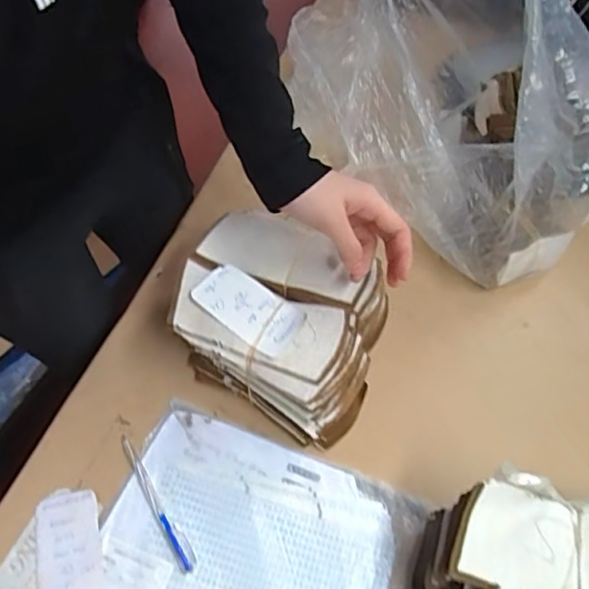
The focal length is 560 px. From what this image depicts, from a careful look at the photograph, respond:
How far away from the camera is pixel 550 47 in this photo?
0.556 meters

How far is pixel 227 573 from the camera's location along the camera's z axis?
0.457 meters

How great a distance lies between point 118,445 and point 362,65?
18.16 inches

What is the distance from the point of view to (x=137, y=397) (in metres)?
0.543

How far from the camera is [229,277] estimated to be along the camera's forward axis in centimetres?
50.9

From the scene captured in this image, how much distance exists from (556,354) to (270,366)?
1.043 feet

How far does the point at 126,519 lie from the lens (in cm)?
47.7

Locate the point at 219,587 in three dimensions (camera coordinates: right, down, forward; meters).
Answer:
(-0.062, 0.239, 0.450)

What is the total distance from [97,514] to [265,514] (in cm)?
14.5

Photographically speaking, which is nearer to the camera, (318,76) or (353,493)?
(353,493)

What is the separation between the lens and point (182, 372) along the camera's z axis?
561 millimetres

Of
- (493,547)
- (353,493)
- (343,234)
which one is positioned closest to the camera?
(493,547)

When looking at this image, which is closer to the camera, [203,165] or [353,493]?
[353,493]

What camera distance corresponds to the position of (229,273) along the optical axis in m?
0.511

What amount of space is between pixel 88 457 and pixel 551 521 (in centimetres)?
39.2

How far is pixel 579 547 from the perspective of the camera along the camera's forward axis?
39.5 centimetres

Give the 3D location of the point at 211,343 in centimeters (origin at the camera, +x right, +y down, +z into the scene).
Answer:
(-7.1, 4.2, 48.2)

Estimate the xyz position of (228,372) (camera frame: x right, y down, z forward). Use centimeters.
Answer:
(-6.1, 7.2, 51.9)

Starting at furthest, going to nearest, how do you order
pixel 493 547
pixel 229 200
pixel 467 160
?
pixel 229 200, pixel 467 160, pixel 493 547

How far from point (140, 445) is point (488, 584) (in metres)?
0.311

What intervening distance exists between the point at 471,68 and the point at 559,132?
156 mm

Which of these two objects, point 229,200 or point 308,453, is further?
point 229,200

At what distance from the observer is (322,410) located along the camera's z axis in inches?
18.64
